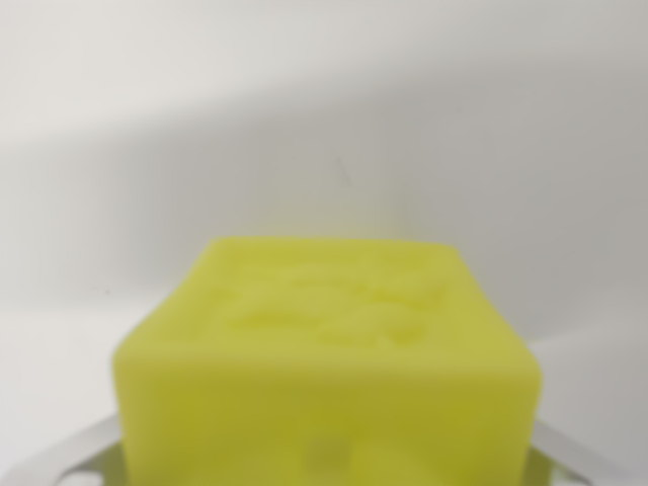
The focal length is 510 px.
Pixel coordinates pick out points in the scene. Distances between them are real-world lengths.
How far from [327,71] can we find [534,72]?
0.169 feet

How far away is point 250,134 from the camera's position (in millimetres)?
134

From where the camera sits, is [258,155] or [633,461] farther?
[633,461]

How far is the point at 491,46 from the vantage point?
0.420 ft

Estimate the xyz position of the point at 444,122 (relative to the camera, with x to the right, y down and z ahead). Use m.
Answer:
(0.028, -0.031, 0.133)

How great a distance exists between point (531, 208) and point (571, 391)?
0.059 metres

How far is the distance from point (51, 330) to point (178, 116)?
7.3 cm

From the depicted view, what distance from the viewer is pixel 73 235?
14.1 centimetres

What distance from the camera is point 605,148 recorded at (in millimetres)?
135

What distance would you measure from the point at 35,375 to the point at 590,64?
175mm

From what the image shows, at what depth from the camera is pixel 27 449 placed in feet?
0.526

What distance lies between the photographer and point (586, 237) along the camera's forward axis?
14.2cm

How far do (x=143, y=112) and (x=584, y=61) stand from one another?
111mm

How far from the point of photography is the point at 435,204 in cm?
13.9

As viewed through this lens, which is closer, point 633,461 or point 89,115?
point 89,115

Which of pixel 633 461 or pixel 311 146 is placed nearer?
pixel 311 146

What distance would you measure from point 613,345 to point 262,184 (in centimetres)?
11.0

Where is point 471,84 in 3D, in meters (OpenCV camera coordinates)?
(0.034, -0.040, 0.130)

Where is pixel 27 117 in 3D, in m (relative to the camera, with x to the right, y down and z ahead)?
(-0.079, -0.032, 0.133)

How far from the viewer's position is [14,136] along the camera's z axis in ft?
0.439

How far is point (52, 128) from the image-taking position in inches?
5.25
